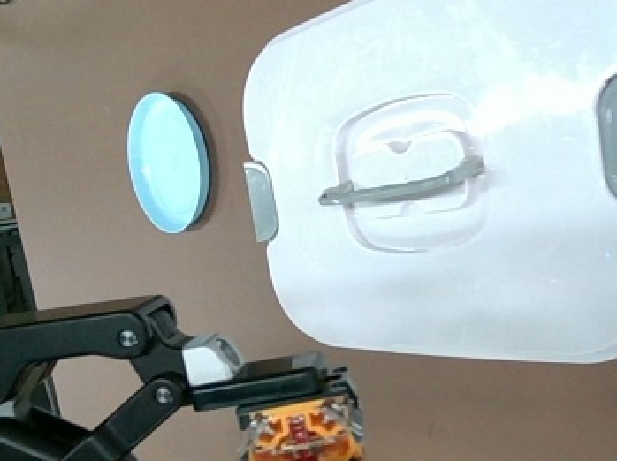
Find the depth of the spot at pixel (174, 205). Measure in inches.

It's 37.6 in away.

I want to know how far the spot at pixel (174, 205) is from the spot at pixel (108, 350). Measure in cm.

Roughly 74.4 cm.

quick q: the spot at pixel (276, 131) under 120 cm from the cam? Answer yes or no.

yes

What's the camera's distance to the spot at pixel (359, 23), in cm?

Roughly 44.9 cm.

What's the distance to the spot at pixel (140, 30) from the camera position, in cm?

About 96.8 cm.

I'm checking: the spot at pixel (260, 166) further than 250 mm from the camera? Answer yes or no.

yes

